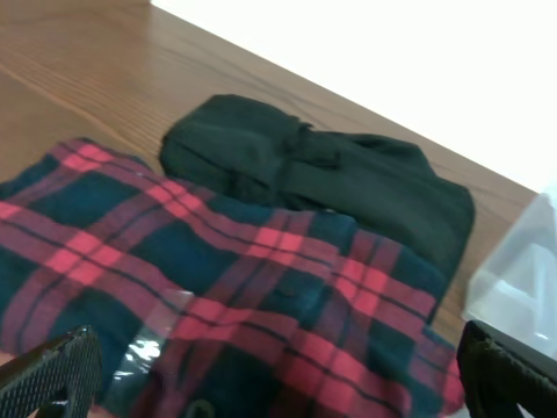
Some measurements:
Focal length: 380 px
> Give the depth of the surface at x=469, y=114 relative to the camera. In centimeters, please.
54.2 cm.
> Give the depth of the surface at x=331, y=289 relative to the camera. In centimeters, please.
22.1 cm.
> Give the depth of the surface at x=325, y=391 relative to the camera. In centimeters, please.
15.8 cm.
> Give the depth of the surface at x=153, y=86 relative to the camera. In centimeters, please.
45.8 cm.
> Give the depth of the surface at x=50, y=152 relative to the camera. In centimeters, please.
27.6 cm.
> Give the depth of the surface at x=476, y=158 relative to the camera. In centimeters, please.
57.1 cm.
> What's the depth to the surface at x=461, y=302, in centimeters?
34.3 cm.
> How far is it from the surface at x=476, y=158 over to the surface at x=325, y=391, in centimeters?
52.0 cm.
